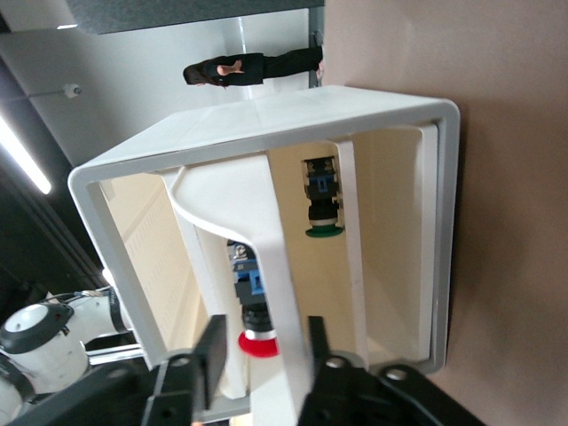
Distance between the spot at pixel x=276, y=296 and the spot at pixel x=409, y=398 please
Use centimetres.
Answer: About 10.0 centimetres apart.
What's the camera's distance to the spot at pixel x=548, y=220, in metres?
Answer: I'd estimate 0.197 metres.
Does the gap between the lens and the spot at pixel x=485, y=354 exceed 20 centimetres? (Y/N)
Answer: Y
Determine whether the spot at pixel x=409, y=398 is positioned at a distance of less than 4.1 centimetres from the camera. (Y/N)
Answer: N
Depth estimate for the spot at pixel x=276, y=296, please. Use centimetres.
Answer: Its depth is about 18.8 centimetres.
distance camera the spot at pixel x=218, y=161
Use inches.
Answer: The camera is 10.5 inches from the spot at pixel x=218, y=161.
